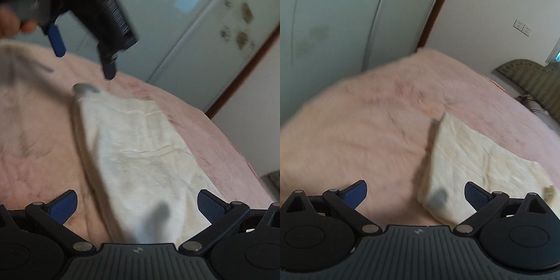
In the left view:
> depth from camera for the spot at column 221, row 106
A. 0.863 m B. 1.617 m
B.
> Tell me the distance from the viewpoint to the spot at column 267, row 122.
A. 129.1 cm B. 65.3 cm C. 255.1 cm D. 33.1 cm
A.
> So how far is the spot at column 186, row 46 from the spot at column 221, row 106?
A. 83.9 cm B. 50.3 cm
A.
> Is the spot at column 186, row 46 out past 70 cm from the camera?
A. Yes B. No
A.
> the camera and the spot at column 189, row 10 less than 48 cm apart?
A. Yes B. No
B.
